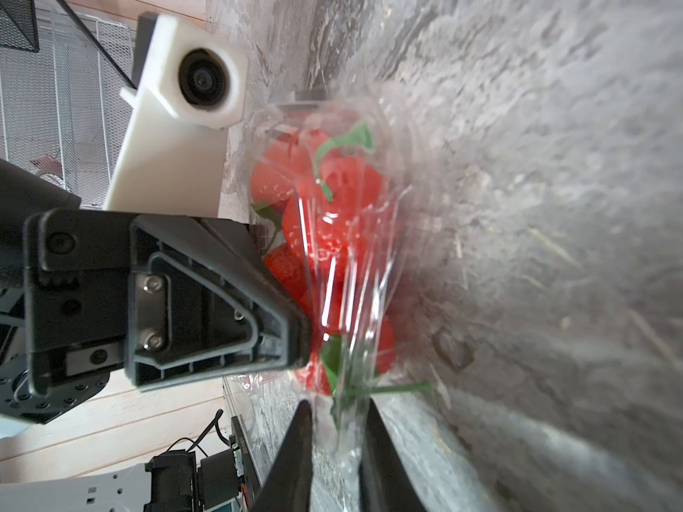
the point at (458, 389) camera distance (mm): 85
the point at (213, 284) / the point at (63, 102) distance (mm): 716
depth of the point at (316, 48) (mm): 149
the point at (63, 102) range from camera (mm): 536
the point at (213, 284) or the point at (500, 368) in front: point at (500, 368)
the point at (272, 408) z-depth (mm): 287
